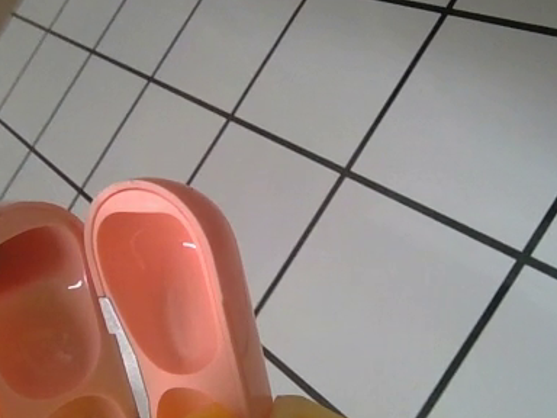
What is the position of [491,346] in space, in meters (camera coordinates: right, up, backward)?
(0.085, -0.055, -0.234)

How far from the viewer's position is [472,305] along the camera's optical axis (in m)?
0.244

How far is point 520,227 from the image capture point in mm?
246

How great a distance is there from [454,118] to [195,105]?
18.2 cm

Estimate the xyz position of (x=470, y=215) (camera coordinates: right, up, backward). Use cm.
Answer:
(8.5, -0.3, -25.9)

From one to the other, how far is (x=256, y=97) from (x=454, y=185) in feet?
0.476

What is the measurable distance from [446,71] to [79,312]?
0.245 metres

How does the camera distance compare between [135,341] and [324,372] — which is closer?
[135,341]

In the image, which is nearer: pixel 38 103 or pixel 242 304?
pixel 242 304

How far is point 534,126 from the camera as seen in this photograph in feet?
0.848

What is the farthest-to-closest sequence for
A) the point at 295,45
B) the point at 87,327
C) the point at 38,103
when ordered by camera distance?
the point at 38,103 > the point at 295,45 > the point at 87,327

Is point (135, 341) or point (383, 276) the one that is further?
point (383, 276)

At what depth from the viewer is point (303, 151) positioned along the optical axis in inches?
12.78

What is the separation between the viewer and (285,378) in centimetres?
27.7

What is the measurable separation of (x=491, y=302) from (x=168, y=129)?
0.245m

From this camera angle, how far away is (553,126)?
254 millimetres

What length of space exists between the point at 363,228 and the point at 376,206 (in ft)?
0.041

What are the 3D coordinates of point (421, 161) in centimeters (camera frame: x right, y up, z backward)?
(6.9, 2.3, -28.2)

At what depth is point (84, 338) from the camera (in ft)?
0.321

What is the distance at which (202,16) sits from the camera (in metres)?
0.425

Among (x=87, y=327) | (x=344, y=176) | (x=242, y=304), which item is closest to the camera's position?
(x=242, y=304)

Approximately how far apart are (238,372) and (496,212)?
0.666 ft

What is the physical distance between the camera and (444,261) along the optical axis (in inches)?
10.13
